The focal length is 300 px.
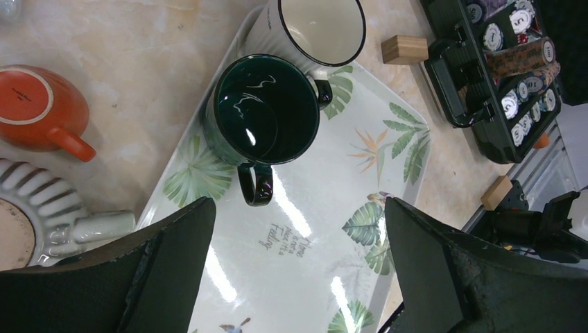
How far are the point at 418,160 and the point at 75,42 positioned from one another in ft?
1.37

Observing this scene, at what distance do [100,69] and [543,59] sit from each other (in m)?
0.52

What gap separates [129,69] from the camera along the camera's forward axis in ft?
0.90

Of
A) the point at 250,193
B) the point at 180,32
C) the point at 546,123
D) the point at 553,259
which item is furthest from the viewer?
the point at 546,123

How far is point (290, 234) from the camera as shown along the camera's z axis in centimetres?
33.5

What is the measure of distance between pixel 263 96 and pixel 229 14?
0.331 feet

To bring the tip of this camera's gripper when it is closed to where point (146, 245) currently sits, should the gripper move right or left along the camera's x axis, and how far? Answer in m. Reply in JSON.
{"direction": "left", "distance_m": 0.044}

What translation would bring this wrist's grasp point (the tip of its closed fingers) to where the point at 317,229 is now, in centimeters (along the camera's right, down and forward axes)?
(2.2, 5.4, 20.3)

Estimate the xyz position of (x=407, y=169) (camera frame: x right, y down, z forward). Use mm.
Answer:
(155, 4, 429)

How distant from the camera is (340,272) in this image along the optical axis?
36.5 cm

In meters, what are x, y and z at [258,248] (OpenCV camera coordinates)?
(-0.043, 0.087, 0.317)

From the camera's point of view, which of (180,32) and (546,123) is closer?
(180,32)

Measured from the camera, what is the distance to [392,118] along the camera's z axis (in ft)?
1.38

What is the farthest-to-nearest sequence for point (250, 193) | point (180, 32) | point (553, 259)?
point (553, 259) > point (180, 32) > point (250, 193)

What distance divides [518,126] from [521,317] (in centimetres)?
54.4

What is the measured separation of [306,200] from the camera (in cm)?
34.7

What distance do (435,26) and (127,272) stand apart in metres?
0.52

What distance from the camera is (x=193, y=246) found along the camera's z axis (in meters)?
0.12

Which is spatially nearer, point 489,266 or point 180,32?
point 489,266

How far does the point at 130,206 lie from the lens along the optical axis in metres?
0.27

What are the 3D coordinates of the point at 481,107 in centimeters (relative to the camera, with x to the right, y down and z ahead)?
(27.7, -9.0, 45.0)

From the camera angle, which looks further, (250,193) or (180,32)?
(180,32)

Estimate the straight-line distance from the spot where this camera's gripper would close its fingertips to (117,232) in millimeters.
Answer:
155

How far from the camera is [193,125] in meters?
0.29

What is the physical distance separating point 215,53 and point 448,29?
0.35m

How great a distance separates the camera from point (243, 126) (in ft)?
1.00

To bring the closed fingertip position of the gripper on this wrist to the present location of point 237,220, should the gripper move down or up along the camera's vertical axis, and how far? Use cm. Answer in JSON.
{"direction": "down", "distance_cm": 3.6}
